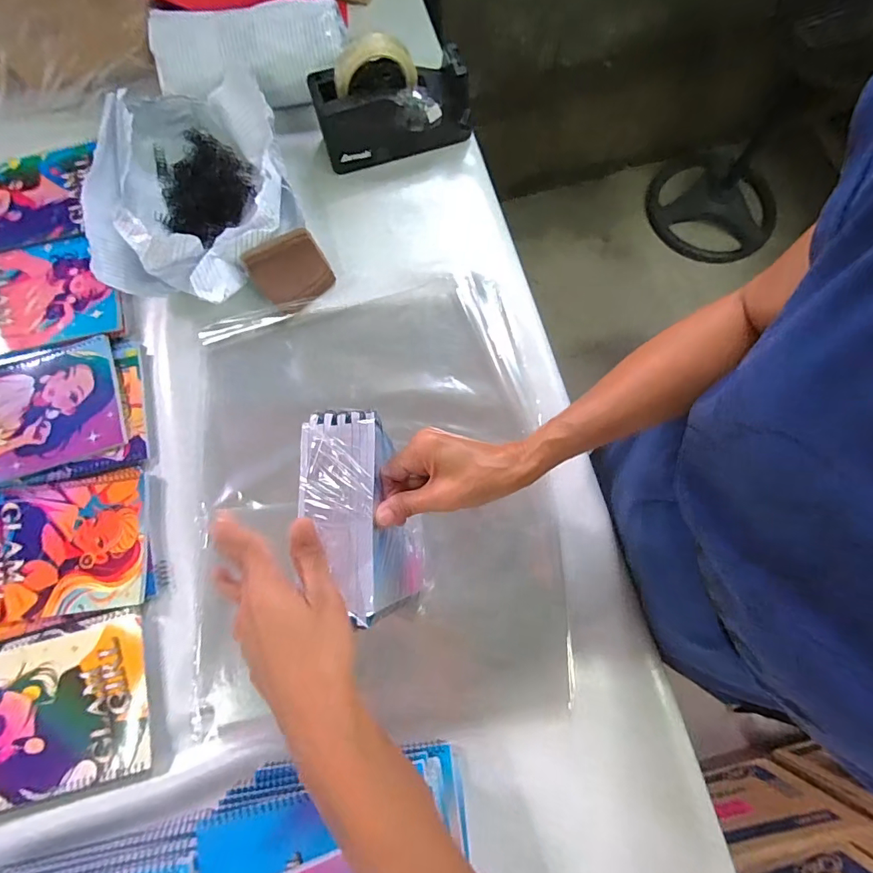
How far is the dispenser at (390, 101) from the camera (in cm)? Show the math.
Opposite edges: (318, 124), (469, 84)
True size ≈ 20.3 cm
Size in pixels = sqrt((469 - 318)^2 + (124 - 84)^2) = 156 px
Focal length ≈ 460 px
Depth = focal length * true size / size in pixels = 460 * 20.3 / 156 = 59.9 cm
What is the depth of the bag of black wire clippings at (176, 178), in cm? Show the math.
Opposite edges: (229, 69), (229, 298)
True size ≈ 29.0 cm
Size in pixels = 298 - 69 = 229 px
Depth = focal length * true size / size in pixels = 460 * 29.0 / 229 = 58.3 cm
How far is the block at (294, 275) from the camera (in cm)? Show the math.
Opposite edges: (256, 290), (322, 252)
True size ≈ 9.7 cm
Size in pixels = sqrt((322 - 256)^2 + (290 - 252)^2) = 76 px
Depth = focal length * true size / size in pixels = 460 * 9.7 / 76 = 58.7 cm
